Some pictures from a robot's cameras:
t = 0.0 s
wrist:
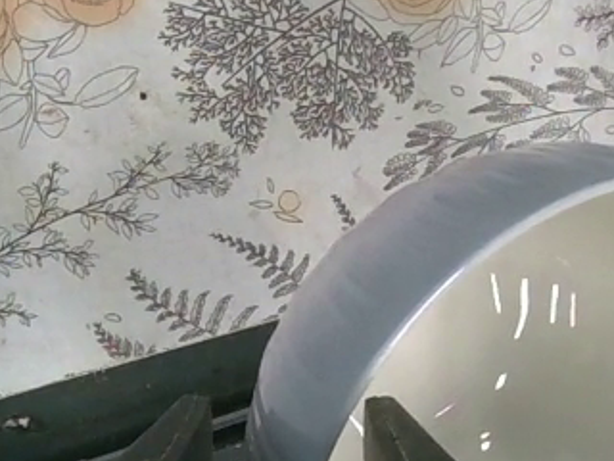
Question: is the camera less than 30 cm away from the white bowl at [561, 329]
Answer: Yes.

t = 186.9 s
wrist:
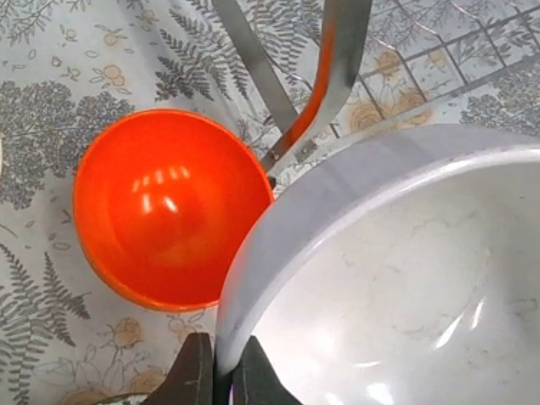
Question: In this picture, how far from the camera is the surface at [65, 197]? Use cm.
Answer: 39.1 cm.

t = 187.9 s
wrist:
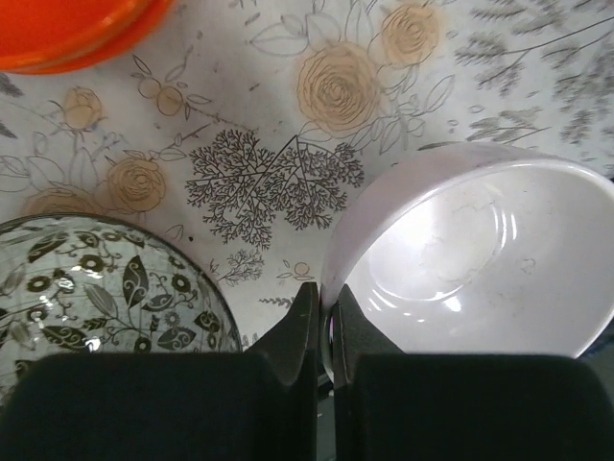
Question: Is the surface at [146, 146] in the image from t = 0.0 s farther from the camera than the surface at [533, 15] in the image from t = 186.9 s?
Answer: No.

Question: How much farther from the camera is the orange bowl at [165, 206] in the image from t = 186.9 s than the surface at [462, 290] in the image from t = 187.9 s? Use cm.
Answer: 17.4 cm.

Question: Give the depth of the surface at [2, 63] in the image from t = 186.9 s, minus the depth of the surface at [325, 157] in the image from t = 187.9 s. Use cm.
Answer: 20.1 cm.

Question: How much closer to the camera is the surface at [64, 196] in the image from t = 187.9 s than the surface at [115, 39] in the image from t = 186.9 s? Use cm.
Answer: 22.9 cm.

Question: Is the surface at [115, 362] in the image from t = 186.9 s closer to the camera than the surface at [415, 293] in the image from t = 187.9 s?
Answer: No.

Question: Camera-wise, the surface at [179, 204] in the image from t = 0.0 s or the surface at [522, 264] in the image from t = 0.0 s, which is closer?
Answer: The surface at [522, 264] in the image from t = 0.0 s.

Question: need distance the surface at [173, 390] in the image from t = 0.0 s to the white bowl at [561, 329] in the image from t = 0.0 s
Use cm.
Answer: 13.8 cm.

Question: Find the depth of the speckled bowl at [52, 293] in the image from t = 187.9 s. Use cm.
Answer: 19.7 cm.

